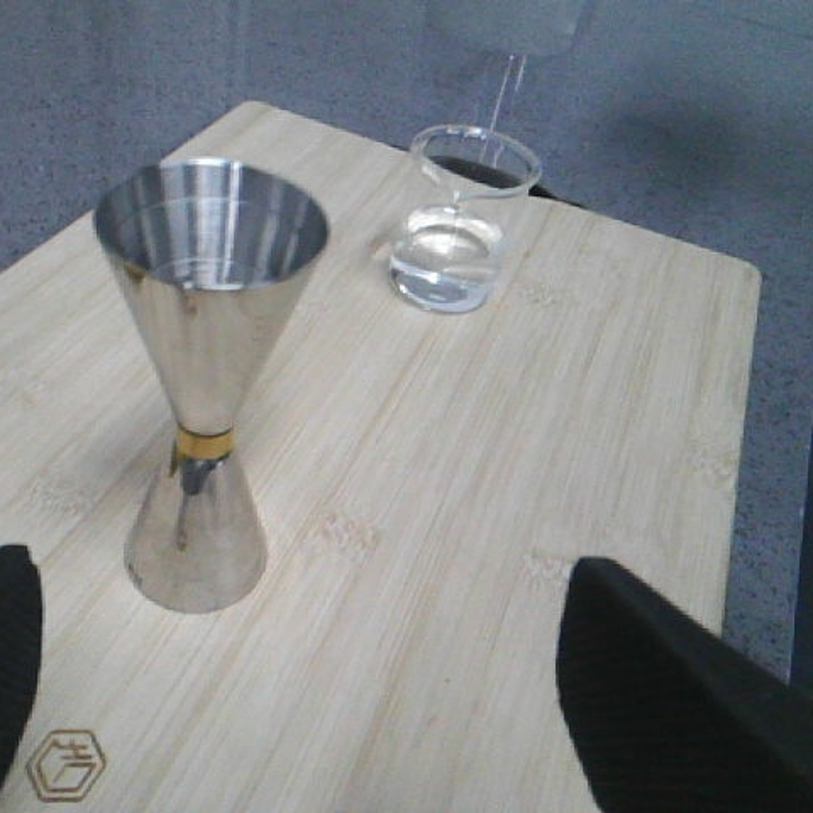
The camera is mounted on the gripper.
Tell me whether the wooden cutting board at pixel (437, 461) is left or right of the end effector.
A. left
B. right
B.
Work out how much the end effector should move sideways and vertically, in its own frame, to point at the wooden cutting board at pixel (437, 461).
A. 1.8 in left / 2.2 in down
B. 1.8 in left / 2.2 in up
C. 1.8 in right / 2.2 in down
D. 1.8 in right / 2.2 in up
C.
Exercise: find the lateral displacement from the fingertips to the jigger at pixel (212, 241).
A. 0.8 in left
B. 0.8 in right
A.
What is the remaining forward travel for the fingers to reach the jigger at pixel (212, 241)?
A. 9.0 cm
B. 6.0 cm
A.
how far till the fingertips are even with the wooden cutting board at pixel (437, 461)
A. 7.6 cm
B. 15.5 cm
B.
